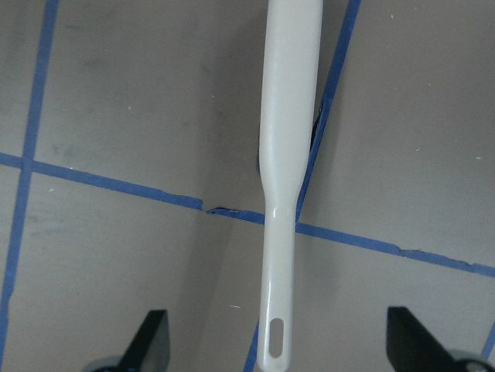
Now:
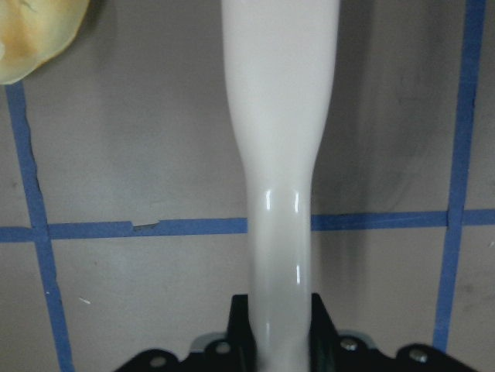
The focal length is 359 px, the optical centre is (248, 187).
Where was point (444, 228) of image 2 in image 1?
[20, 170]
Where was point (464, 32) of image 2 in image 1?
[37, 41]
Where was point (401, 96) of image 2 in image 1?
out of view
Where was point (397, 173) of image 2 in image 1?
out of view
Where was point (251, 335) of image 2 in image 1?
out of view
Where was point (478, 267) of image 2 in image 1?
[44, 206]
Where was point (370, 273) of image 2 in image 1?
out of view
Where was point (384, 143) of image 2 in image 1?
out of view
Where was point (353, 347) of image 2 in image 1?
on the gripper
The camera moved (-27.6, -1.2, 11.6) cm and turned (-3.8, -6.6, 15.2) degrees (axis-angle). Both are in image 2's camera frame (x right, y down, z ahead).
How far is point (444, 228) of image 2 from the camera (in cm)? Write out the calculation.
Same point in image 1: (20, 170)
Lens distortion: small
With the camera's turn undone = (20, 170) rotated by (3.8, 6.6, -15.2) degrees = (74, 200)
Parallax in x = 74 - 444 = -370 px
Pixels from centre = 74 - 248 = -174 px
Depth = (focal length * move right - pixels from centre * move ahead) / parallax = (359 * (-27.6) - (-174) * 11.6) / (-370) = (-9908.4 - (-2018.4)) / (-370) = -7890 / (-370) = 21.3 cm
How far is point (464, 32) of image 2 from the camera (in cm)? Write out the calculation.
Same point in image 1: (37, 41)
Lens distortion: small
With the camera's turn undone = (37, 41) rotated by (3.8, 6.6, -15.2) degrees = (53, 77)
Parallax in x = 53 - 464 = -411 px
Pixels from centre = 53 - 248 = -195 px
Depth = (focal length * move right - pixels from centre * move ahead) / parallax = (359 * (-27.6) - (-195) * 11.6) / (-411) = (-9908.4 - (-2262)) / (-411) = -7646.4 / (-411) = 18.6 cm
